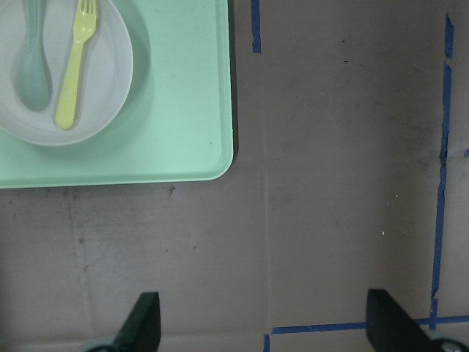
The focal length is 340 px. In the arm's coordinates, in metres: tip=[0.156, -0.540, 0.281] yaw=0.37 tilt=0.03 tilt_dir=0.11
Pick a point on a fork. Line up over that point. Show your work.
Fork: at (85, 23)
Going straight down, the gripper lands at: (241, 198)
Offset right in the image ~ -0.174 m
Offset up in the image ~ 0.211 m
Image right, in the arm's axes = (cos(yaw), sin(yaw)) = (cos(0.37), sin(0.37)) = (0.932, 0.362)
Image up, in the arm's axes = (-sin(yaw), cos(yaw)) = (-0.362, 0.932)
Move = offset right * image right + offset up * image up = -0.174 * (0.932, 0.362) + 0.211 * (-0.362, 0.932) = (-0.239, 0.134) m
Goal = tip + move = (0.156, -0.540) + (-0.239, 0.134) = (-0.083, -0.406) m
Distance to move = sqrt((-0.239)**2 + 0.134**2) = 0.274 m
Already lined up (within 0.02 m)? 0.274 >= 0.02, so no
